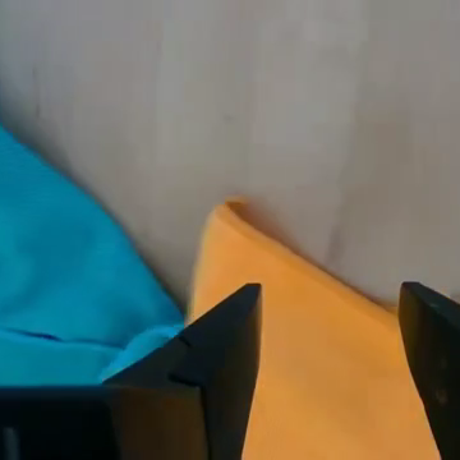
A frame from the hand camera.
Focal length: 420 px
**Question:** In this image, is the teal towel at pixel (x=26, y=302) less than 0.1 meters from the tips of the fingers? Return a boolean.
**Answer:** false

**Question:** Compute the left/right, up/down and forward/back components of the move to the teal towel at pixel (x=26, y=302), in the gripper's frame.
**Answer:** left 0.143 meters / down 0.047 meters / forward 0.085 meters

